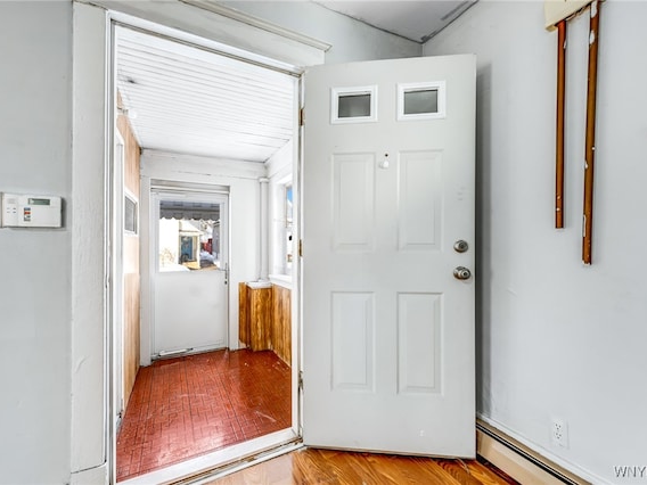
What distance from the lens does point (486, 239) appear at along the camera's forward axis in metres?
1.60

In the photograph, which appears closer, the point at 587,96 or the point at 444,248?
the point at 587,96

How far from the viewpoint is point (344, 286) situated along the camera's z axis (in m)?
1.58

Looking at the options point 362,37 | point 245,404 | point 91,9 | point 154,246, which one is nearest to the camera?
point 91,9

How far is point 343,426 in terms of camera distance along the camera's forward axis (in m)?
1.56

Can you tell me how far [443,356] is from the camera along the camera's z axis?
1.53 metres

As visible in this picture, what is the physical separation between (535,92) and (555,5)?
0.32m

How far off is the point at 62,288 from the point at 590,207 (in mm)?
2005

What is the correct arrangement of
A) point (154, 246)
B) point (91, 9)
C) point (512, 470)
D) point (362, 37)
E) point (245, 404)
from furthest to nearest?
1. point (154, 246)
2. point (245, 404)
3. point (362, 37)
4. point (512, 470)
5. point (91, 9)

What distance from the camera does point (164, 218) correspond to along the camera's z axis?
3.51 metres

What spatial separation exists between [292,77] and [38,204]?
4.22 feet

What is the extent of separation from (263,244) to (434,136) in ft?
8.98

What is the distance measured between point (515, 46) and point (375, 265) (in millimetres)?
1215

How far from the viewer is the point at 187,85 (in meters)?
2.00

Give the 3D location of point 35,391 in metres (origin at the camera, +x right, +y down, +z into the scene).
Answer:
(-1.05, 0.54, 1.09)

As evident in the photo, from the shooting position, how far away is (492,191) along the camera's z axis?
61.7 inches

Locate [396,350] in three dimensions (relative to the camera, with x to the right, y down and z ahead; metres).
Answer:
(0.37, 0.54, 1.56)

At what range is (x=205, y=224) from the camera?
12.3ft

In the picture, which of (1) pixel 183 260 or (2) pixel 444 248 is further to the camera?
(1) pixel 183 260

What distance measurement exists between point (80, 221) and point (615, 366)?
2041 millimetres

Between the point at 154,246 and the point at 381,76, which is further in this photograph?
the point at 154,246

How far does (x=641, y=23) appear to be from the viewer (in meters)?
1.05

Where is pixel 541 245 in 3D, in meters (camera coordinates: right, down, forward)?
(0.94, 0.01, 1.36)
